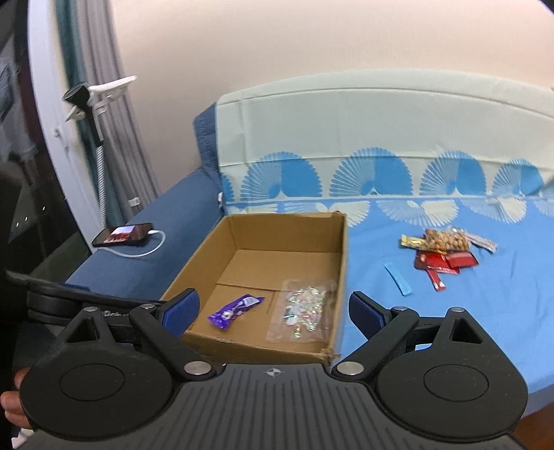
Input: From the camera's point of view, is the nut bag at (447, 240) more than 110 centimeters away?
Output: no
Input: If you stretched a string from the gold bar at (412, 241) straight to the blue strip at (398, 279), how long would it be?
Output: 12.4 centimeters
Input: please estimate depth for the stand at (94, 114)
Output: 67.8 centimeters
